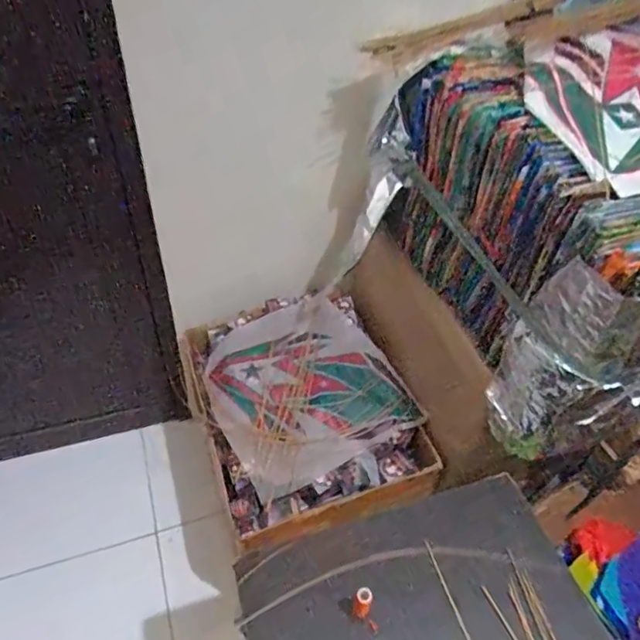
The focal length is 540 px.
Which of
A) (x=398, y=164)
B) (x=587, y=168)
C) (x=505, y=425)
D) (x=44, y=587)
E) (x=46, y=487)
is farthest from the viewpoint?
(x=46, y=487)

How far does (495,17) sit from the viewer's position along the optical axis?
96.4 cm

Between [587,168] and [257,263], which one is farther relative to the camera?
[257,263]

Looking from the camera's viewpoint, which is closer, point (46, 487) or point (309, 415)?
point (309, 415)

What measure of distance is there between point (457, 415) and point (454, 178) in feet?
1.597

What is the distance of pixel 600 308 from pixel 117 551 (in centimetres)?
132.0

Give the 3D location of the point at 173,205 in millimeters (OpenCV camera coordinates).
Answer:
(-348, -271, 1294)

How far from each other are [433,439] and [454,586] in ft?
1.757

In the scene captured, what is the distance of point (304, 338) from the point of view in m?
1.270

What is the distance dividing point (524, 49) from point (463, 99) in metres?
0.174

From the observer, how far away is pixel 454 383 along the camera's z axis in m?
1.132

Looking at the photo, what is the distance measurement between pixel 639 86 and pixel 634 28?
13.1 centimetres

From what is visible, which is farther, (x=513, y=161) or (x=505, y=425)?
(x=505, y=425)

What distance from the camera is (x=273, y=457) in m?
1.085

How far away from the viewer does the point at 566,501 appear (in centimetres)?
116.8

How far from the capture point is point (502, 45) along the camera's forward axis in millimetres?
947

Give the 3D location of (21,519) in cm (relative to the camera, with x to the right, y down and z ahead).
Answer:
(-81.9, 54.8, 149.3)

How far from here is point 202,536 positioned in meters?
1.454

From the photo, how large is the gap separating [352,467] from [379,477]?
0.077m

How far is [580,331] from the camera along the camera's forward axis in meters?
0.697

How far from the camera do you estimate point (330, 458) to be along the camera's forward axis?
1.092 metres

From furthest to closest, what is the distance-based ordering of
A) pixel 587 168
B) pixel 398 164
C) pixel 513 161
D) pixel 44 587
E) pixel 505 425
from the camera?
pixel 44 587 → pixel 398 164 → pixel 505 425 → pixel 513 161 → pixel 587 168

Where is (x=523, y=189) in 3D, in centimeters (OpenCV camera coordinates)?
(28.4, -18.1, 75.9)
